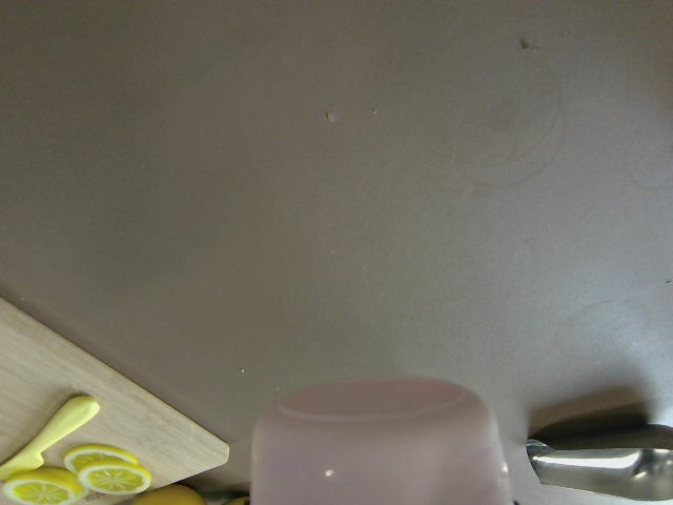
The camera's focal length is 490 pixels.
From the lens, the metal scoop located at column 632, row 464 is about 44.9 centimeters away.
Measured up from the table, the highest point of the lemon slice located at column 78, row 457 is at 2.3 centimeters.
